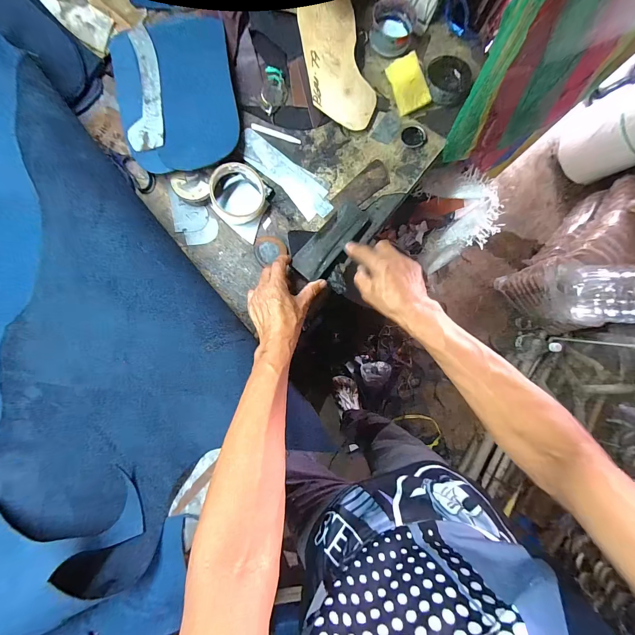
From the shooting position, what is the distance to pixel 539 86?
18.56 inches

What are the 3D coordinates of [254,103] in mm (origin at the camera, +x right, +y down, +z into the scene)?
(-112, -384, 535)

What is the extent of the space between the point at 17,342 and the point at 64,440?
0.543ft

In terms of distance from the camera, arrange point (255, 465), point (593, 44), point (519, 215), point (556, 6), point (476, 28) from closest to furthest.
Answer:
point (255, 465) < point (556, 6) < point (593, 44) < point (476, 28) < point (519, 215)

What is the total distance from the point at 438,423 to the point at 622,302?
78.0 centimetres

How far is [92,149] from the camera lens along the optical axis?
0.439 metres

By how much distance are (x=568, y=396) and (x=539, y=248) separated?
661mm

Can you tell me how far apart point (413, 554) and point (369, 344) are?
100.4cm

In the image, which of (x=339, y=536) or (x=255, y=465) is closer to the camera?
(x=255, y=465)

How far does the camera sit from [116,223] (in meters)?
0.414

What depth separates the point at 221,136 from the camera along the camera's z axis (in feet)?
1.607

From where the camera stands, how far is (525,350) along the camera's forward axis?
1263mm

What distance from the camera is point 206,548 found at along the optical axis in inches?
9.50

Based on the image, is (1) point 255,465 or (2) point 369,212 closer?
(1) point 255,465

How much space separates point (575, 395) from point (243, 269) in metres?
1.426

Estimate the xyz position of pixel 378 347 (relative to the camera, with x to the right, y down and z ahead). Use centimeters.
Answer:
(26.7, 13.3, 131.9)

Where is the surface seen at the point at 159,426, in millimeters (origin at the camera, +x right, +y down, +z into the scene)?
(-222, 153, 421)

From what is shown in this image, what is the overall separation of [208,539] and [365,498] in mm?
359

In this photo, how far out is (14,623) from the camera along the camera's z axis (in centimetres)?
36.1

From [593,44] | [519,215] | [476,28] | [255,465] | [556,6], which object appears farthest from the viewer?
[519,215]

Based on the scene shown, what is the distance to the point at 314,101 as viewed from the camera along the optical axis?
1.624ft

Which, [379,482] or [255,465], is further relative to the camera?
[379,482]

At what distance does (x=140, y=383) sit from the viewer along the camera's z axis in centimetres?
42.6
